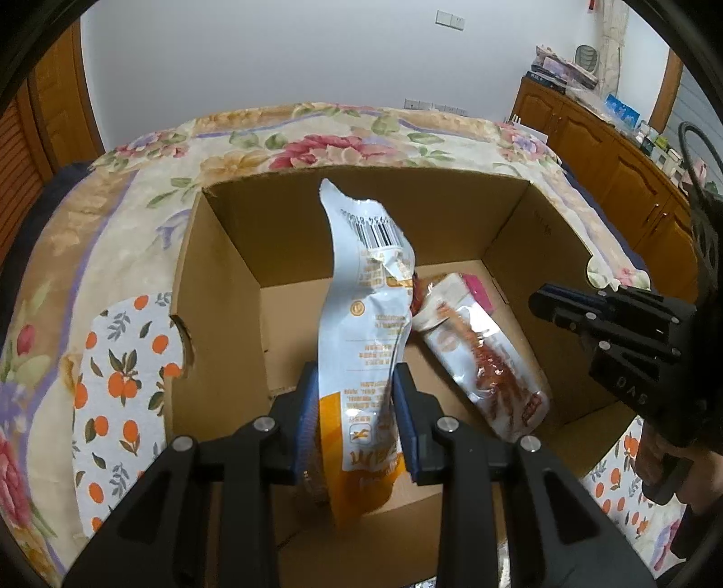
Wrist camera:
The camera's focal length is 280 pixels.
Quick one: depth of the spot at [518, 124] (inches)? About 48.7 inches.
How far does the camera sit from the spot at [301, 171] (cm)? About 18.2 centimeters.
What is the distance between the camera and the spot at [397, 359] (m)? About 0.123 meters.
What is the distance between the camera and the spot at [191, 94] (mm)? About 932 millimeters.
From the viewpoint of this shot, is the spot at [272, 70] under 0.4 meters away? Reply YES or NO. NO.
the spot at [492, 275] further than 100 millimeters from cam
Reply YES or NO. YES.
